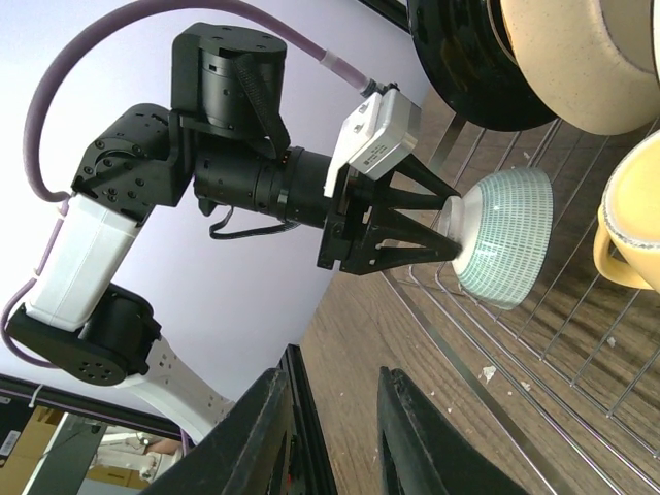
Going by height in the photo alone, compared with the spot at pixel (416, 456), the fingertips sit higher.
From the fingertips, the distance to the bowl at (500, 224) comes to 21.8 centimeters.
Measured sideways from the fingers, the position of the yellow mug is 11.7 centimeters right.
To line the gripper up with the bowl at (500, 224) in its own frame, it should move 11.4 centimeters right and 3.0 centimeters down.
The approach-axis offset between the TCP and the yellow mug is 7.9 centimeters.
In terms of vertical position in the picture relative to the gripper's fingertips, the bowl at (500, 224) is further up.
